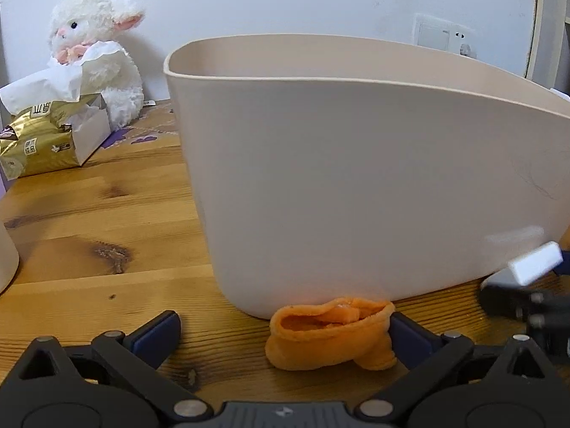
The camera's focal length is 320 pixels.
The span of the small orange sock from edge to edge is 1.1 inches.
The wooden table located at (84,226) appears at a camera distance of 8.5 inches.
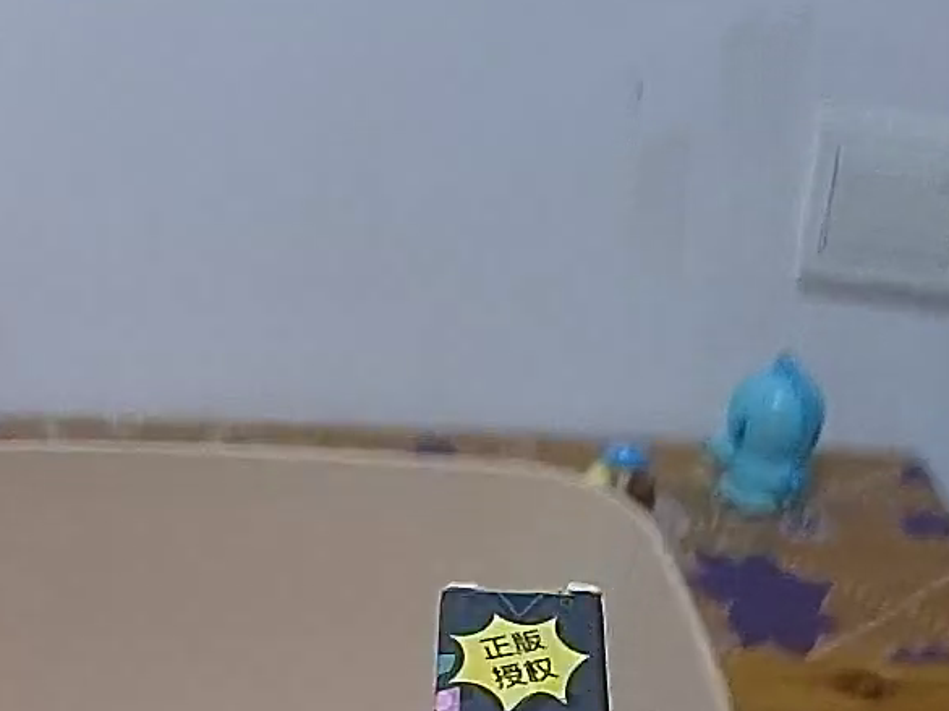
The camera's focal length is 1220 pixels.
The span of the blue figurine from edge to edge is 1.7 inches.
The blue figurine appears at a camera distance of 21.3 inches.
